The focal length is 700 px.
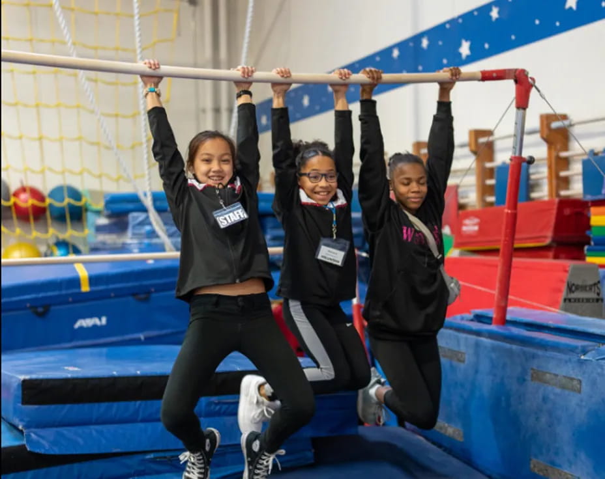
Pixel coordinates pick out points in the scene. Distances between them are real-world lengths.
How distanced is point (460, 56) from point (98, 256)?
10.00ft

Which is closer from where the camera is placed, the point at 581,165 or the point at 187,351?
the point at 187,351

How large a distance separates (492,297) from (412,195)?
152 cm

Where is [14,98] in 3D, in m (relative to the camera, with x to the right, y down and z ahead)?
(-3.44, -1.69, 8.40)

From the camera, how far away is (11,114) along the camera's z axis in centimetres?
860

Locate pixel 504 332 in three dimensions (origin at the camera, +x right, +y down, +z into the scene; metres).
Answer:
(0.85, 0.39, 2.95)

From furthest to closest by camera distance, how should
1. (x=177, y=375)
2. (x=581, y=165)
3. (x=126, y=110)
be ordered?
(x=126, y=110) → (x=581, y=165) → (x=177, y=375)

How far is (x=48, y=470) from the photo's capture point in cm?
294

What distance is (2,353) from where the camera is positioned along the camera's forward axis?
4137 millimetres

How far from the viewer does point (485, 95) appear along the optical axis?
532 centimetres

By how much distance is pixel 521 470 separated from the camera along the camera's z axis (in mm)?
2826

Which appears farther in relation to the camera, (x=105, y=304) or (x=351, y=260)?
(x=105, y=304)

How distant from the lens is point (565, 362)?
2617 mm

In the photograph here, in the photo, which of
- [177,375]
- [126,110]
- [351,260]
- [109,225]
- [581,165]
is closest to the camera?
[177,375]

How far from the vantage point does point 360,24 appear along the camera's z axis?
6.38 metres

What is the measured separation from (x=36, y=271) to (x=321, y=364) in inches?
109

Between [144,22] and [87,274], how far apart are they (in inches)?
183

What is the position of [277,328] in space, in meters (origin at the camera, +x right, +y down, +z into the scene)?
(-0.09, 0.32, 2.53)

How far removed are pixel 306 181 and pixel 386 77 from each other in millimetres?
534

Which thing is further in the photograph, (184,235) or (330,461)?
(330,461)

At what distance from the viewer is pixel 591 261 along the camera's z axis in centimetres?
387

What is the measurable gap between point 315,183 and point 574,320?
1.26 metres

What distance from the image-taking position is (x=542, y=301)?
387 cm
